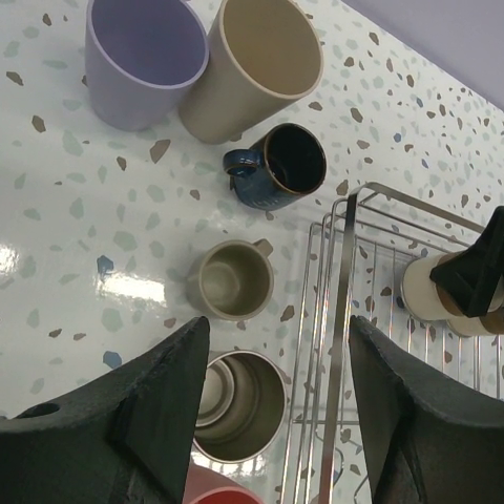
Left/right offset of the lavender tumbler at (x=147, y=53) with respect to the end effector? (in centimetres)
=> Should be 11.7cm to the left.
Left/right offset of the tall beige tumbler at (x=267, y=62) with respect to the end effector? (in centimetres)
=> Should be 2.1cm to the left.
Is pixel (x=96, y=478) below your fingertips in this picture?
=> Yes.
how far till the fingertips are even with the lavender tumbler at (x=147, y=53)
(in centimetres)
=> Still 26.5cm.
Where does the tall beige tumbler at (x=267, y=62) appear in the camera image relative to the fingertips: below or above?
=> In the camera image, the tall beige tumbler at (x=267, y=62) is above the fingertips.
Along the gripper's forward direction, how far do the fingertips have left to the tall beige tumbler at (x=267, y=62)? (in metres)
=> 0.279m along the approach axis.
